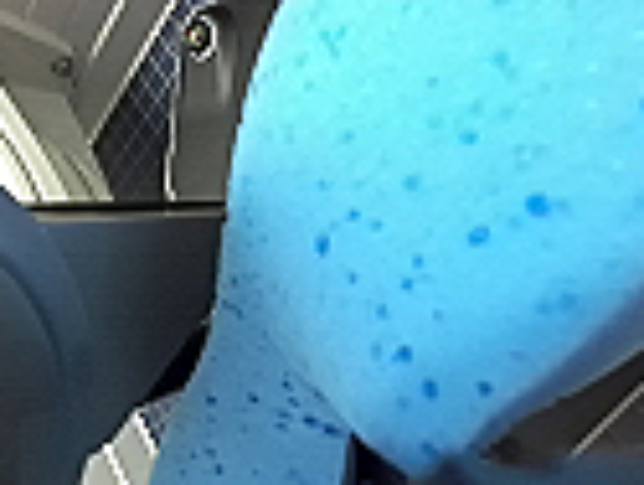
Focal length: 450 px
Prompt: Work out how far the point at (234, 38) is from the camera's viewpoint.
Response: It's 55.9 cm away.

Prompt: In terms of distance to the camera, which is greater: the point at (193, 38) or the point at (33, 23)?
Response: The point at (33, 23), by depth.

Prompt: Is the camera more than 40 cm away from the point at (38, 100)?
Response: yes

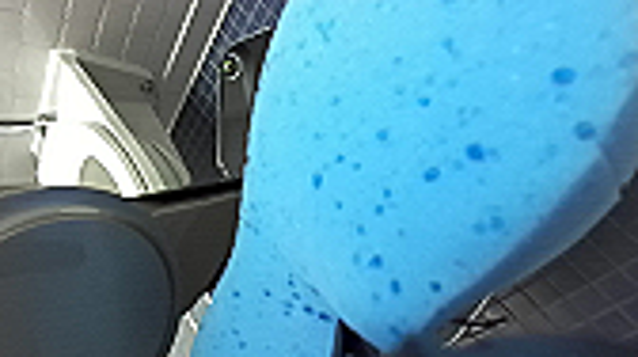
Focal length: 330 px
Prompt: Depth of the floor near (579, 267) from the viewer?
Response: The floor near (579, 267) sits about 62.7 cm away.

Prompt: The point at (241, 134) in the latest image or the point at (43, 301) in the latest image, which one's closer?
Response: Going with the point at (43, 301) in the latest image.

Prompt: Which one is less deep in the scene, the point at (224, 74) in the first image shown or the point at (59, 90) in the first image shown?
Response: The point at (224, 74) in the first image shown is closest.

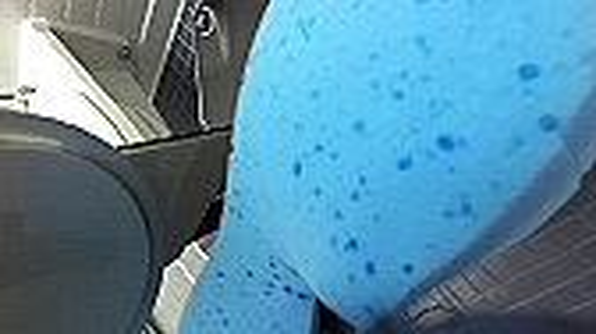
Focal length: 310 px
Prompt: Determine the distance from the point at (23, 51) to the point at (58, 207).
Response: I'd say 96.1 cm.

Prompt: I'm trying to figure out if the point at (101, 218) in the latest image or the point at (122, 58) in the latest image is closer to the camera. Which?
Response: The point at (101, 218) in the latest image is in front.

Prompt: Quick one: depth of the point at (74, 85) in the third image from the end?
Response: Its depth is about 94.2 cm.

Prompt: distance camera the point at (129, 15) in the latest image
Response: Roughly 92.6 cm.

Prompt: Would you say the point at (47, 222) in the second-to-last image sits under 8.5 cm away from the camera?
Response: no

